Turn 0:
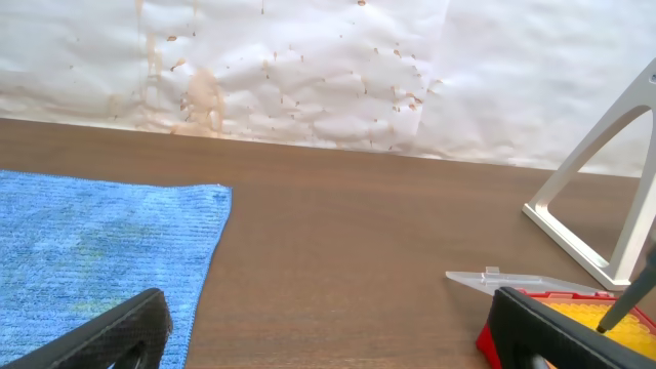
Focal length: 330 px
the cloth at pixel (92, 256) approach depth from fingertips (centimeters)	16.6
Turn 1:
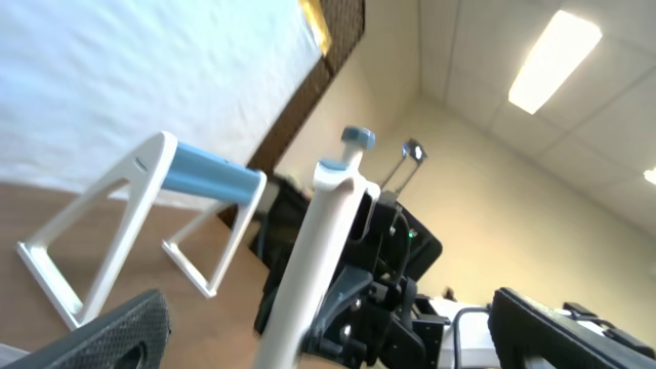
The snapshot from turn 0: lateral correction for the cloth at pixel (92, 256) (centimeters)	left by 22.9
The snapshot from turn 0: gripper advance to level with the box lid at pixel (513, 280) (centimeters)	22.6
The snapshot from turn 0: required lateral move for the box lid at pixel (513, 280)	right
